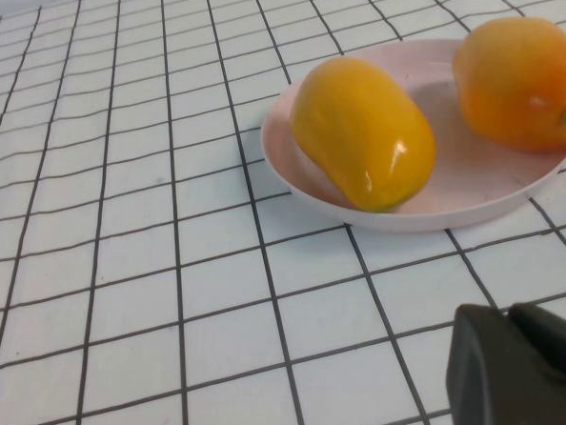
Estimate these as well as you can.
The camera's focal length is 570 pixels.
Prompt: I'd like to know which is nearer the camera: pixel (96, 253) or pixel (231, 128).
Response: pixel (96, 253)

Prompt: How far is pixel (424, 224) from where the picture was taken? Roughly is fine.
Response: 29 centimeters

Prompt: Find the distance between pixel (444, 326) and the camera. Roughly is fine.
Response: 26 centimeters

